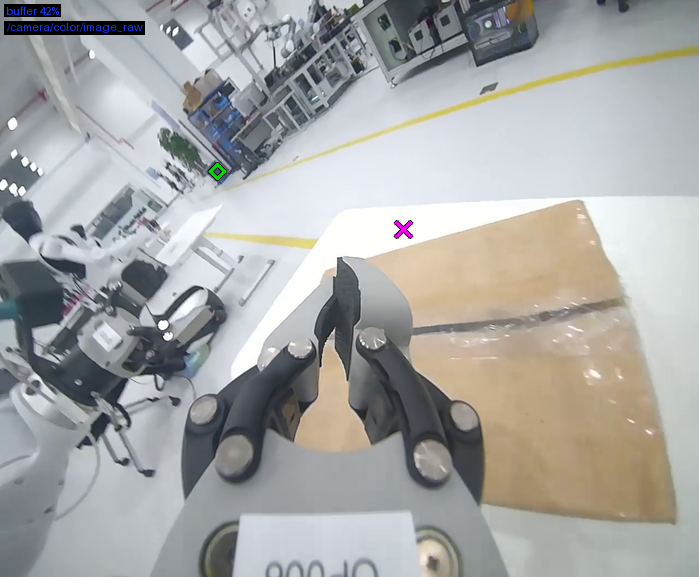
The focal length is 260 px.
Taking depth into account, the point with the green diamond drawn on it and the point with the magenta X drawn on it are 22 feet apart.
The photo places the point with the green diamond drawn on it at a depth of 20 feet.
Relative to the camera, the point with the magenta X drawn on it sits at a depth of 2 feet.
